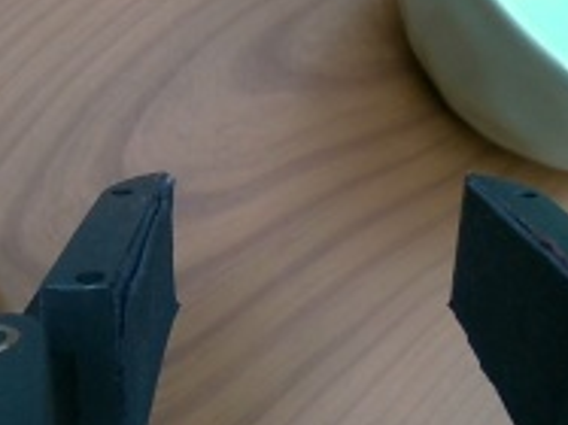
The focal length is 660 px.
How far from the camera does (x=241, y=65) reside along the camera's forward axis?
0.18 meters

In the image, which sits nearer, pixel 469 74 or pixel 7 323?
pixel 7 323

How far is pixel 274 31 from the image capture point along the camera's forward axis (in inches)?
7.34

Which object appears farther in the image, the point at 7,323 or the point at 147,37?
the point at 147,37

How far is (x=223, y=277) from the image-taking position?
6.44 inches

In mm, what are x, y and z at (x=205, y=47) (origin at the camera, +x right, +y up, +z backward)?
(-22, 46, -180)

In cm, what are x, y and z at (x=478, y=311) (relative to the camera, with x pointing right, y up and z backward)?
(2.8, -1.4, -9.9)

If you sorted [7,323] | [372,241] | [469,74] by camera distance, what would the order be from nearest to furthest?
1. [7,323]
2. [469,74]
3. [372,241]

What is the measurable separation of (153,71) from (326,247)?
6.6 centimetres

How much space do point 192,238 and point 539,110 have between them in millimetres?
85

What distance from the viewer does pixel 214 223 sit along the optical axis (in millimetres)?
167

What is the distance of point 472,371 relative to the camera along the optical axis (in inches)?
6.77

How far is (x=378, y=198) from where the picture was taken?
17.9 cm

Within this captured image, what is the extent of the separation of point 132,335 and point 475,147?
0.14 m

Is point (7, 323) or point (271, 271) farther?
point (271, 271)

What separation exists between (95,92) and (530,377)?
127mm

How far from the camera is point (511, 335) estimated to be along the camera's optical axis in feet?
0.29

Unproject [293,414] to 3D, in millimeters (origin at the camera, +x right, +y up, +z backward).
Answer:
(2, -48, -159)

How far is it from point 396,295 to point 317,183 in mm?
36

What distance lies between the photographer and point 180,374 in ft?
0.51

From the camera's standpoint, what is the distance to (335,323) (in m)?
0.17

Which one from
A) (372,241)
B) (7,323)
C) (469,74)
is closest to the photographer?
(7,323)

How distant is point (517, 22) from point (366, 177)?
64mm
